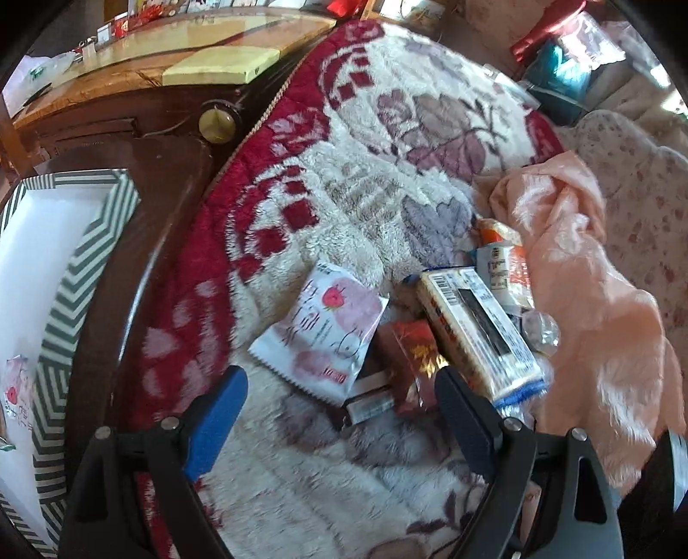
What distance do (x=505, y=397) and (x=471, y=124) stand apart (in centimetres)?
34.8

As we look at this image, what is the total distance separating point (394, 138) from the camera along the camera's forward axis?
0.30 meters

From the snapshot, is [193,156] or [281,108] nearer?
[193,156]

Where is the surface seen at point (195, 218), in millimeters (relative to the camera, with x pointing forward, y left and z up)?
(195, 124, 67)

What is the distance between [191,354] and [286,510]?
0.12m

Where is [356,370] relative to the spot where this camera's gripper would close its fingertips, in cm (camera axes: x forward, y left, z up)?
(1.7, -0.9, -0.8)

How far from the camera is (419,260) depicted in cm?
21.9

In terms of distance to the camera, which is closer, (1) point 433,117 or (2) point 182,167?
(2) point 182,167

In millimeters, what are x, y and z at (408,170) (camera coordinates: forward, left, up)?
(280, -81, 150)

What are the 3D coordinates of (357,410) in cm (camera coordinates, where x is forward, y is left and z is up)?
(14.3, -1.0, -6.6)

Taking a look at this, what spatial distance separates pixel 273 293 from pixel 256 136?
0.20 metres

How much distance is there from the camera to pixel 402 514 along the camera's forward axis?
0.443 feet

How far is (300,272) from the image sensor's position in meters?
0.18

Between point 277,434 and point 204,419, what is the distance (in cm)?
7.4

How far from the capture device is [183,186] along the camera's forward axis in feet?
0.60

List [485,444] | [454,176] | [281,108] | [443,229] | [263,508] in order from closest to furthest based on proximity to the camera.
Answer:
1. [485,444]
2. [263,508]
3. [443,229]
4. [281,108]
5. [454,176]

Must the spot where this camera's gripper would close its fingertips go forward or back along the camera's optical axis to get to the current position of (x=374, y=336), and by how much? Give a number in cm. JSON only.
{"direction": "forward", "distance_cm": 3.4}

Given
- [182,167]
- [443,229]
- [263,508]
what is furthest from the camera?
[443,229]

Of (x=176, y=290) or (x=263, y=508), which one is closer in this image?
(x=263, y=508)

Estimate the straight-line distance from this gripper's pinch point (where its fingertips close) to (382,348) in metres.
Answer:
0.04

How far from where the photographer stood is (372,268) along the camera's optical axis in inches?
7.83

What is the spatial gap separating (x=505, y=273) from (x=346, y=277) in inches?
5.85

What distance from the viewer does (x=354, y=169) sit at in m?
0.24

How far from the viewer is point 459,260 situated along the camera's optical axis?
0.24m

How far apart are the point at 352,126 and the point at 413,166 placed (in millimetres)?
94

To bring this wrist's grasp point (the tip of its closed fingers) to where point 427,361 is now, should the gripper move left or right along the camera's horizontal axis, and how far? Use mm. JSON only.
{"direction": "right", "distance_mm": 49}

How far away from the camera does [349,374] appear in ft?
0.49
